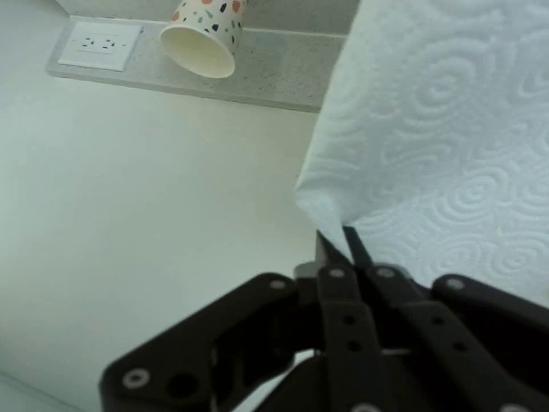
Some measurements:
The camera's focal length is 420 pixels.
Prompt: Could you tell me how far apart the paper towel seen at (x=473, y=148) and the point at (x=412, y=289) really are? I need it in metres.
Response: My estimate is 0.058 m.

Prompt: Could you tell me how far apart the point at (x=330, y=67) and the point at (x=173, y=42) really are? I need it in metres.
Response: My estimate is 0.203 m.

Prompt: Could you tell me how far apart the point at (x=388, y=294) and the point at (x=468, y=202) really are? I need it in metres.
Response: My estimate is 0.072 m.

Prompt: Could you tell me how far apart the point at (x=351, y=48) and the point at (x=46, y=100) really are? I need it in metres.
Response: My estimate is 0.673 m.

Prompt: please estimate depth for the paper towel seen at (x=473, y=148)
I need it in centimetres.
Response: I'd say 14.7 cm.

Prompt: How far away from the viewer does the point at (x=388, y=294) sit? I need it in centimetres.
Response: 11.7 cm or so.

